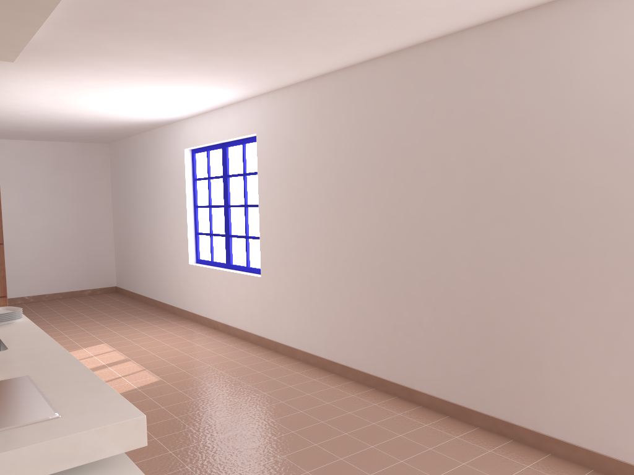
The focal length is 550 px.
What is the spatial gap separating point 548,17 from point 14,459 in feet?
10.2

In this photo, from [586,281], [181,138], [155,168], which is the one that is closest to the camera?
[586,281]

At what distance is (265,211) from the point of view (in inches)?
212

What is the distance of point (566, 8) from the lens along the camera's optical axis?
9.48 feet

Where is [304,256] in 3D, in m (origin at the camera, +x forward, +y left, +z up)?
(4.90, 0.11, -0.17)

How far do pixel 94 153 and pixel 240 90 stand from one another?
16.2 ft

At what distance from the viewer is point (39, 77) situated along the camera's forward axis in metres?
4.34

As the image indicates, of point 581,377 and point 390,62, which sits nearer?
point 581,377

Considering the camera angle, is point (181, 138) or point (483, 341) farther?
point (181, 138)

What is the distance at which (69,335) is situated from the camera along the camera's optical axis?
20.5ft

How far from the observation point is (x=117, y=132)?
25.3ft

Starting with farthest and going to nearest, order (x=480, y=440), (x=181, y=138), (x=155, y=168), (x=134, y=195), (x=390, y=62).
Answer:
(x=134, y=195) → (x=155, y=168) → (x=181, y=138) → (x=390, y=62) → (x=480, y=440)

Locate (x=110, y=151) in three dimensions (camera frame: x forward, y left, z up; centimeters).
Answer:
(912, 343, 143)

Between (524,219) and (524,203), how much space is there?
0.29 ft

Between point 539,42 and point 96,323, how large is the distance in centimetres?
595

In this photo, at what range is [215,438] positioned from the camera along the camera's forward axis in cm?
342

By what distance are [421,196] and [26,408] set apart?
8.89 ft

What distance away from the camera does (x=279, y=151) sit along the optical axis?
5.12 metres

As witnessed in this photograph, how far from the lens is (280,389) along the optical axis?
427cm

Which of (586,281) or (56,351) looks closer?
(56,351)

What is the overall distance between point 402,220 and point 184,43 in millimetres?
1887

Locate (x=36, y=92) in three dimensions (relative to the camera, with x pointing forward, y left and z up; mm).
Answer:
(4926, 2519, 1303)

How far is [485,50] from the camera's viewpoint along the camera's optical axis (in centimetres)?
330
